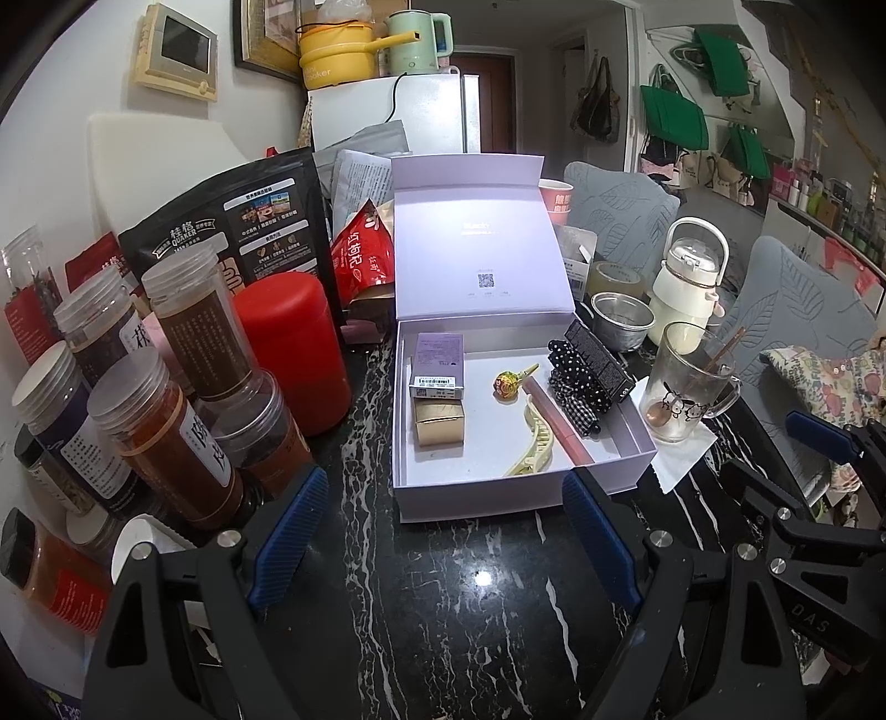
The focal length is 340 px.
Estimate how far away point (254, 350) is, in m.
0.255
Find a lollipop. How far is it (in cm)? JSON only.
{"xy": [505, 386], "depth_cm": 35.4}
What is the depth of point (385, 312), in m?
0.432
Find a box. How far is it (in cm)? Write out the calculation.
Location: (478, 261)
Opposite edges: (397, 337), (556, 337)
Size in the image = 556 - 397 = 159 px
Actual size: about 20.3 cm
Distance = focal length * actual size / size in the image = 340 * 20.3 / 159 = 43.4 cm
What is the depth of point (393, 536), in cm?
25.9
